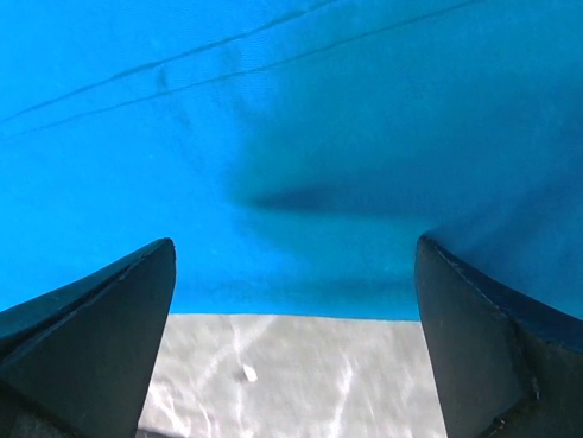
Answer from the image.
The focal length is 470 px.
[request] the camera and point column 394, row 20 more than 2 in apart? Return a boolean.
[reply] True
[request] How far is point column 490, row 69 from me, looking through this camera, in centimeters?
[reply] It's about 11.2 cm away.
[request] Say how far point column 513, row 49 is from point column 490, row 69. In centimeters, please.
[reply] My estimate is 0.7 cm.
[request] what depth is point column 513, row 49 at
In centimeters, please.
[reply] That's 10.7 cm.
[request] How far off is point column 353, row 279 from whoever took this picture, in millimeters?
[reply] That's 168 mm.
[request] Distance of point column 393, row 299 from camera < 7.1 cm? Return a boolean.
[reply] False
